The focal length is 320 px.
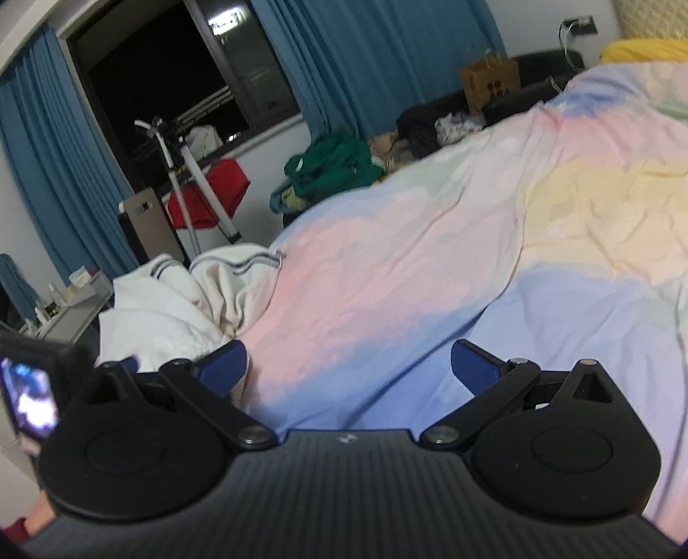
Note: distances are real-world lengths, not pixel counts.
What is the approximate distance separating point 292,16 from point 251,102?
603mm

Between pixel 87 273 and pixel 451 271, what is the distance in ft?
7.35

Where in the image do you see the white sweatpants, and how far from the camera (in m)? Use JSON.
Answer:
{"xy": [172, 310], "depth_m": 0.390}

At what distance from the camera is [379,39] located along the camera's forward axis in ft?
4.65

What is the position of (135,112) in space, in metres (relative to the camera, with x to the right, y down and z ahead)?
(-1.482, -1.088, 1.639)

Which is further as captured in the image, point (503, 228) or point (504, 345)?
point (503, 228)

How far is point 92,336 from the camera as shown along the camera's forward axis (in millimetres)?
1733

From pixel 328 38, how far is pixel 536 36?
117.8 cm

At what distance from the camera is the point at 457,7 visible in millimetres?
1349

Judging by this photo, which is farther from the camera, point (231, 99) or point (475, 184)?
point (231, 99)

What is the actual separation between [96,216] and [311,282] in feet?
6.70

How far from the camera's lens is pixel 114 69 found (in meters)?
1.44

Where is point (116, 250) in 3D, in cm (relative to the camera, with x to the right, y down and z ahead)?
(-156.4, -12.8, 171.8)

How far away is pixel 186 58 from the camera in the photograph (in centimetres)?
152.8

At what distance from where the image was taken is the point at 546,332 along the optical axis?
22.9 centimetres

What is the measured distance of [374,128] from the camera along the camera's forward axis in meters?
1.64

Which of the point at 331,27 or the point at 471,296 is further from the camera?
the point at 331,27

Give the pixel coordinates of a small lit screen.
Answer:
(30, 400)

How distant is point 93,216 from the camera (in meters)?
1.63
